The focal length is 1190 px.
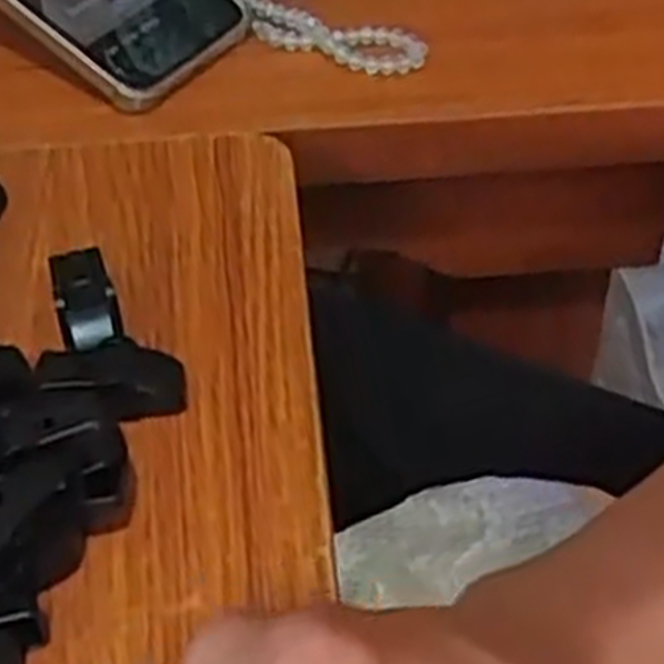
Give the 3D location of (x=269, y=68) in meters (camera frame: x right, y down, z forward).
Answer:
(-0.027, -0.112, 0.498)

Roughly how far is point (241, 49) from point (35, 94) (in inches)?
3.50

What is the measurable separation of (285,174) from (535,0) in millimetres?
166

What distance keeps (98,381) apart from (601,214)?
28.4 cm

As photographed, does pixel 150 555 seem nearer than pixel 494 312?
Yes

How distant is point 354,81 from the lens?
0.49 metres

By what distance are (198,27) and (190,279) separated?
0.21m

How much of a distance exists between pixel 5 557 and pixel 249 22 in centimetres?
28.4

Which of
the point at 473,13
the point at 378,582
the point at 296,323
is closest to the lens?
the point at 296,323

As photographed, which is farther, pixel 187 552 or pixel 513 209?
pixel 513 209

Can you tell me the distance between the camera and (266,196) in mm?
438

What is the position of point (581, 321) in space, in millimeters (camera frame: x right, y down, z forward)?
(128, -6, 611)

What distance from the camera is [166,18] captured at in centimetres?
56.6

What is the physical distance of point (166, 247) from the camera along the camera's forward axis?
0.42 meters

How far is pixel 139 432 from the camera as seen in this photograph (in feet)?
1.22

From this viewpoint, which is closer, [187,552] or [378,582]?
[187,552]

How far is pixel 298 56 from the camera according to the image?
0.51 meters

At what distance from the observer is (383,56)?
0.50 m

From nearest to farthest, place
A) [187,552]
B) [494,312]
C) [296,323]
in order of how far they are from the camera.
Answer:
[187,552] < [296,323] < [494,312]

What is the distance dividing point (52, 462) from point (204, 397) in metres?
0.07

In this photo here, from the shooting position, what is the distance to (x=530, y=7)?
52.9 cm

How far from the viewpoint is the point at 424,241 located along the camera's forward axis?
1.814 ft

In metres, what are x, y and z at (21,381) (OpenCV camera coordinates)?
(-0.090, 0.014, 0.353)
